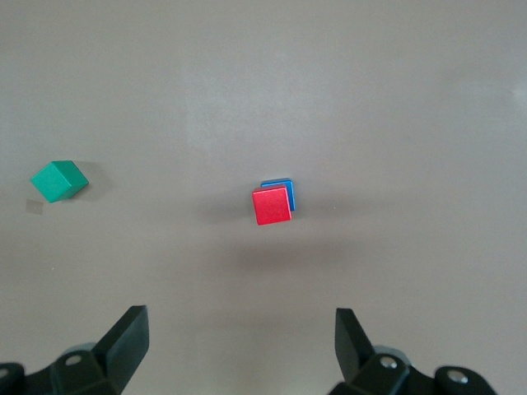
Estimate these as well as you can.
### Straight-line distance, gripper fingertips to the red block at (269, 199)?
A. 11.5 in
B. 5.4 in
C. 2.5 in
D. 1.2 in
A

